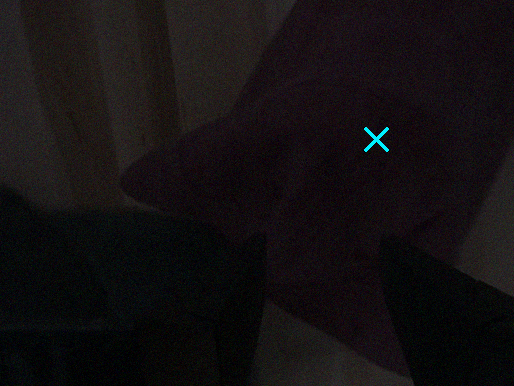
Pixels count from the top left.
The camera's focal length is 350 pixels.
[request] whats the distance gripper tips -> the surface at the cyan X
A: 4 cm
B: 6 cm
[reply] B: 6 cm
